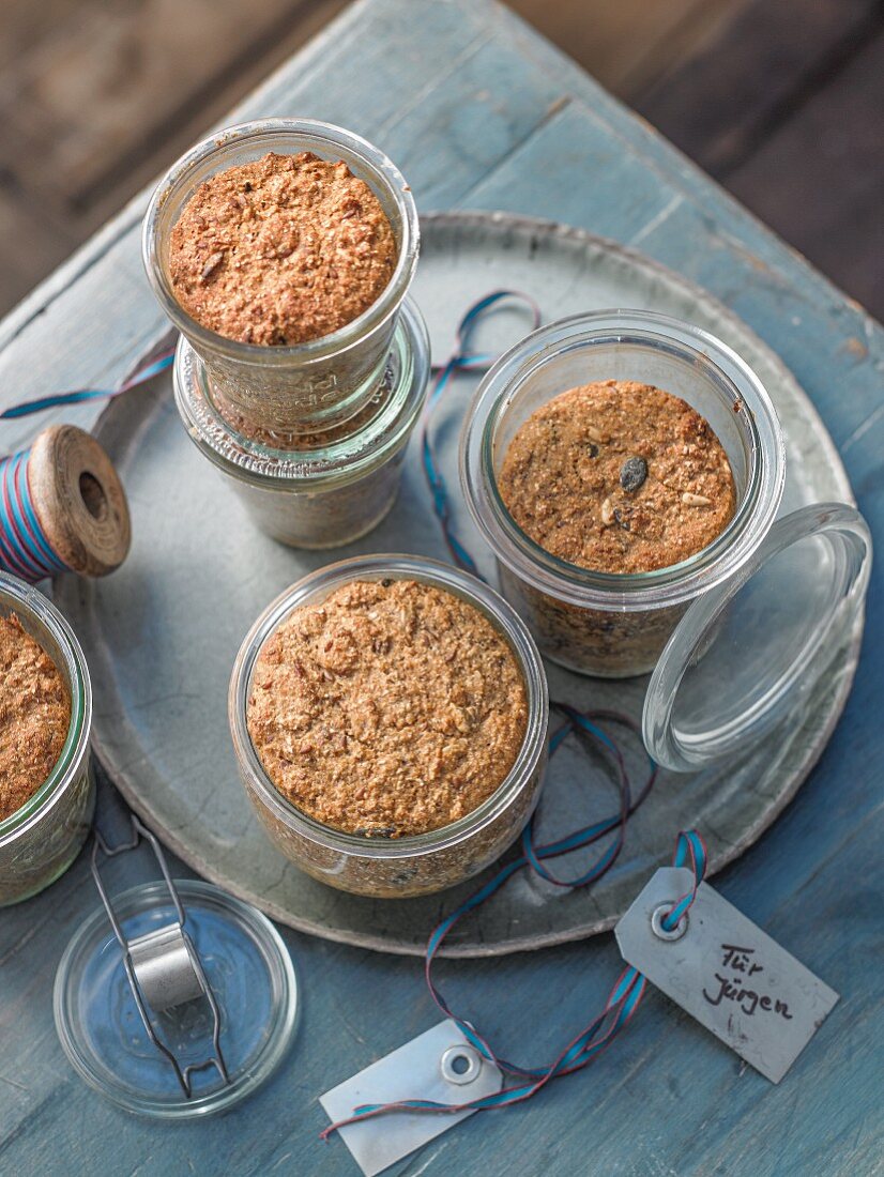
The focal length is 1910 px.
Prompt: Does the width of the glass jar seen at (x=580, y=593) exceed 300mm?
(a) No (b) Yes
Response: a

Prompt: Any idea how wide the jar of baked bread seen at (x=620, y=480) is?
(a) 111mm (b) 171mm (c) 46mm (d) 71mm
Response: a

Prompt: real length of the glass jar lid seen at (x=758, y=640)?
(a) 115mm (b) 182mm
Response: a

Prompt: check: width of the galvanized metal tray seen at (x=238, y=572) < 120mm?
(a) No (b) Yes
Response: a

